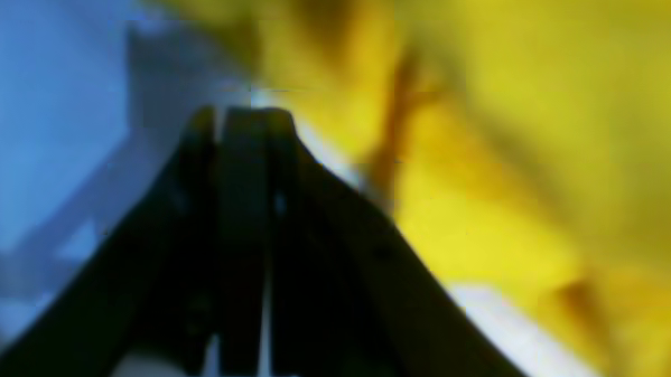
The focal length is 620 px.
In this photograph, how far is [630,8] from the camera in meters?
0.157

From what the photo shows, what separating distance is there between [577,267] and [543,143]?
0.035m

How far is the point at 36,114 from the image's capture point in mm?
180

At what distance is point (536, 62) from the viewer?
0.160 metres

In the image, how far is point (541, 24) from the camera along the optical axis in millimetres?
158

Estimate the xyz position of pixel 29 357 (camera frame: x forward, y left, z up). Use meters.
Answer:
(0.061, 0.032, -0.018)

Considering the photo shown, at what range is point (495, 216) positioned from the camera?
0.562ft

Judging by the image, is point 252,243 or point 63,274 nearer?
point 252,243

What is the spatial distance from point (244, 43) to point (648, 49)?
0.324ft

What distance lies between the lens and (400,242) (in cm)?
8.7

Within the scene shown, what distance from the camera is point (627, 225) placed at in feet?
0.548

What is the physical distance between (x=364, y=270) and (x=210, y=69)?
0.110 meters

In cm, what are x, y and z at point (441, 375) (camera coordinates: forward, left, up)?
(6.4, -1.1, -1.9)

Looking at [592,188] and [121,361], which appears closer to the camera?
[121,361]

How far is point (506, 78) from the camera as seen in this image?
0.160m

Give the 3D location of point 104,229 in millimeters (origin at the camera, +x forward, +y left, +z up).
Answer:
(188, 74, -13)

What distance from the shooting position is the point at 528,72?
16.0cm

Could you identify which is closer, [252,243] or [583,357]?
[252,243]

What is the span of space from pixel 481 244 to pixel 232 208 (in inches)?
4.06

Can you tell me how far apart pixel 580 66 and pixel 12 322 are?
190mm

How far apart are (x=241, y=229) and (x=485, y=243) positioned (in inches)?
4.09
